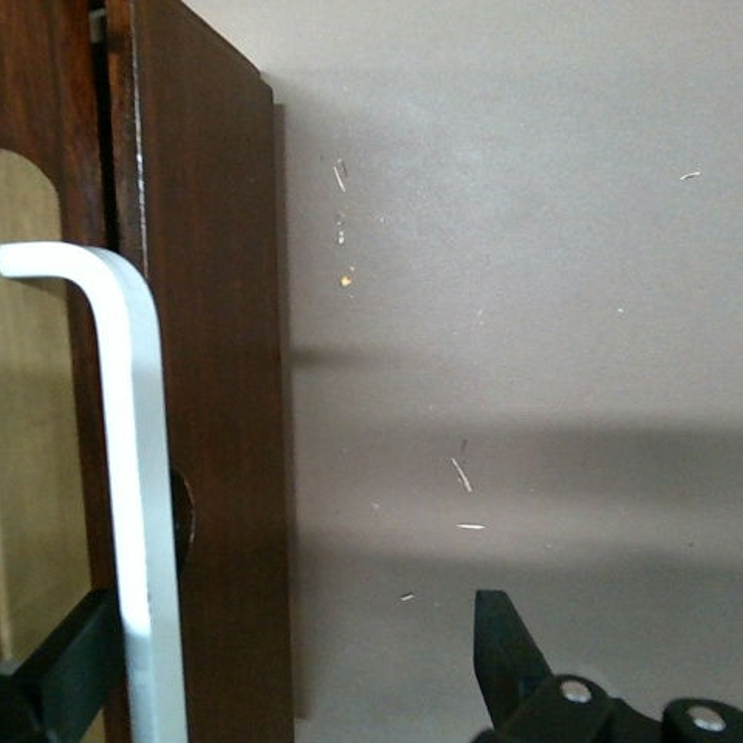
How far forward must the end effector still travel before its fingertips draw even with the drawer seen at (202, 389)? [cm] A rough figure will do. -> 4 centimetres
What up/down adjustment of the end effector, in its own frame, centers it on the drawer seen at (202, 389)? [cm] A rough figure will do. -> up 5 centimetres
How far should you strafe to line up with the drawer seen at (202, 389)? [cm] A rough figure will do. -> left 4 centimetres
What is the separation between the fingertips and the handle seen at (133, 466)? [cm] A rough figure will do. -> 7 centimetres
